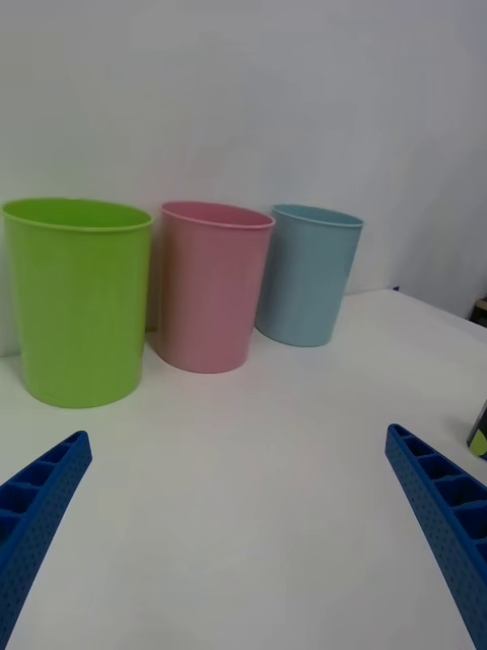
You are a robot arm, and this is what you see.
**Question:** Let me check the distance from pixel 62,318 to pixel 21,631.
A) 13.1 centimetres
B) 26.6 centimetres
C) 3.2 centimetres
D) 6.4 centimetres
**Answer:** B) 26.6 centimetres

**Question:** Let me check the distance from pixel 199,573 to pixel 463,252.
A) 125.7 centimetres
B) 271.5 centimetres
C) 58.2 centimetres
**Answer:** A) 125.7 centimetres

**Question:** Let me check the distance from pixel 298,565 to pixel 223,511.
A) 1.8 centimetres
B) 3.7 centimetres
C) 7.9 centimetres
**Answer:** C) 7.9 centimetres

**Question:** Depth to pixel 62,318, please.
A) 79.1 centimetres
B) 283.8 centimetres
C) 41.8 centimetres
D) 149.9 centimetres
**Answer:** C) 41.8 centimetres

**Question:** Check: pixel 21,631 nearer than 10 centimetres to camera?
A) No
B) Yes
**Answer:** A) No

